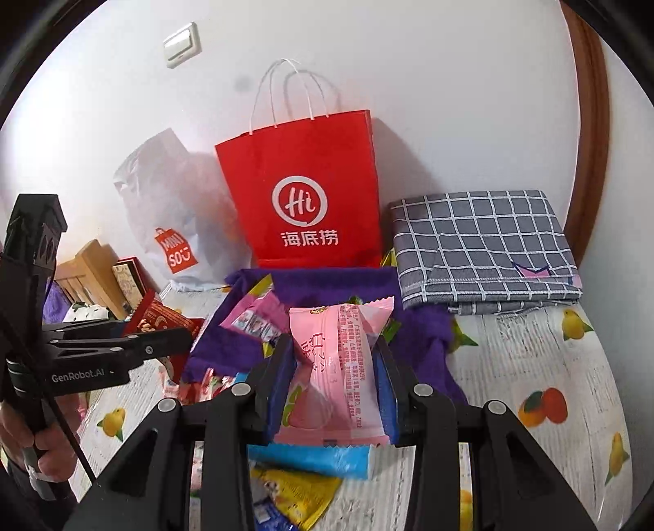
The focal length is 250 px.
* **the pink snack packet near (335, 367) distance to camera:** 104 mm
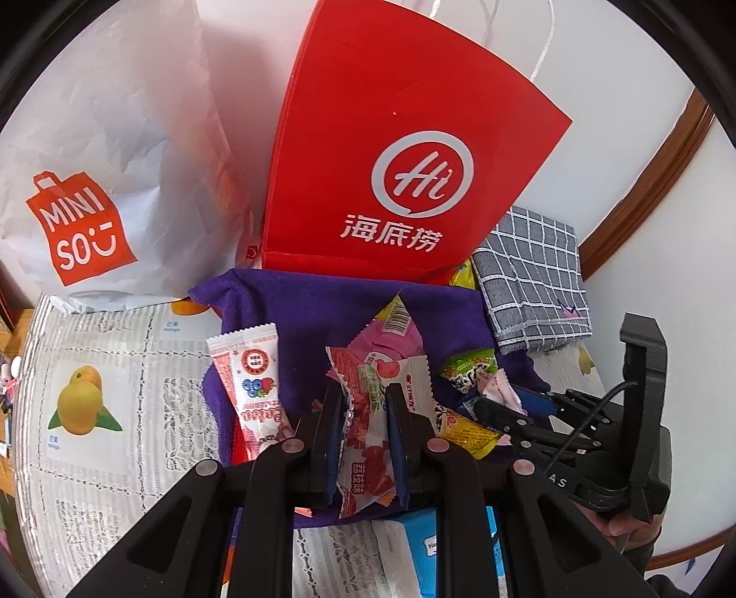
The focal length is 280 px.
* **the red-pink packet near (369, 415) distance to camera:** 117 mm
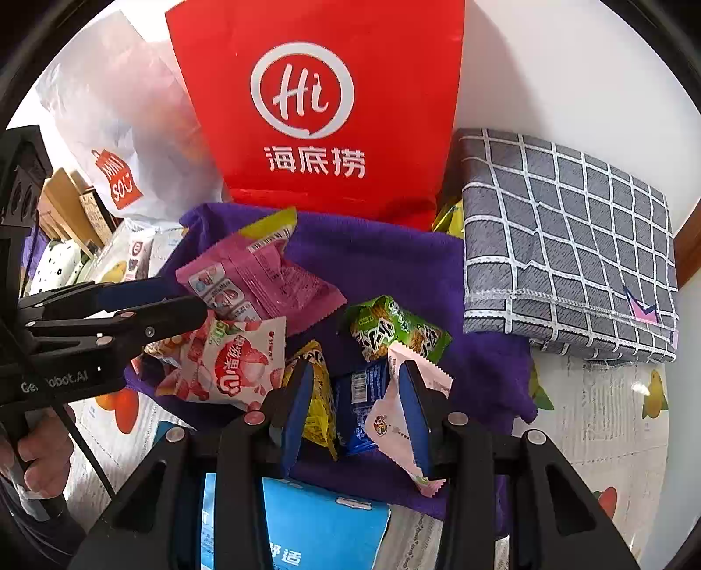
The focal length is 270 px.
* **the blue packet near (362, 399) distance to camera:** 168 mm
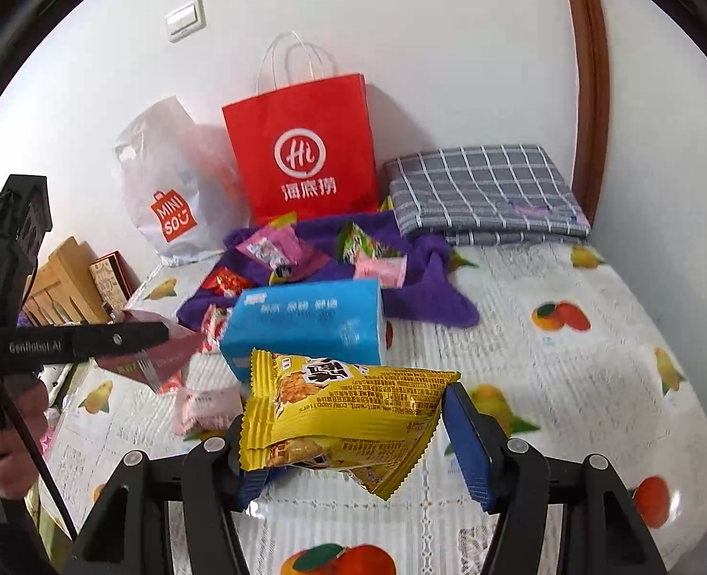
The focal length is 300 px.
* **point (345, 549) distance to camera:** 147 mm
